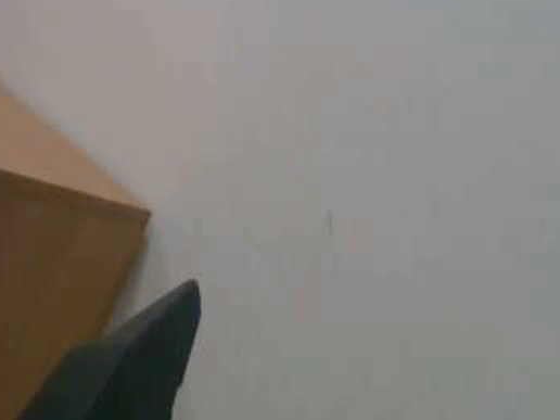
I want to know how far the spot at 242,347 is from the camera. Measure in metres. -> Its depth is about 0.624 metres.
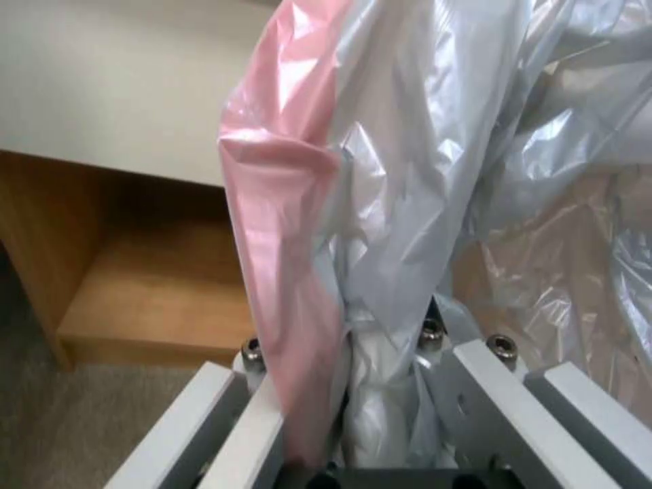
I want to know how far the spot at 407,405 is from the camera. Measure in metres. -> Its depth is about 0.097 metres.
